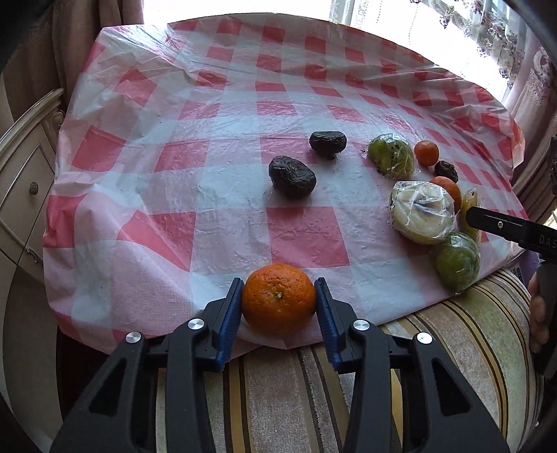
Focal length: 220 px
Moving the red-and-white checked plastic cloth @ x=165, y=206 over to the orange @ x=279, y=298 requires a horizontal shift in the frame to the right.
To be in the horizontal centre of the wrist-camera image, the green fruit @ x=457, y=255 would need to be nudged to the left.
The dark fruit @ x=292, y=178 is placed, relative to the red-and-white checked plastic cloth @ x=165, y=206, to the right in this shot.
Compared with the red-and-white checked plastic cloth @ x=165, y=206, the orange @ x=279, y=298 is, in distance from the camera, closer.
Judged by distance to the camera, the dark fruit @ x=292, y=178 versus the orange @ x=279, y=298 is farther.
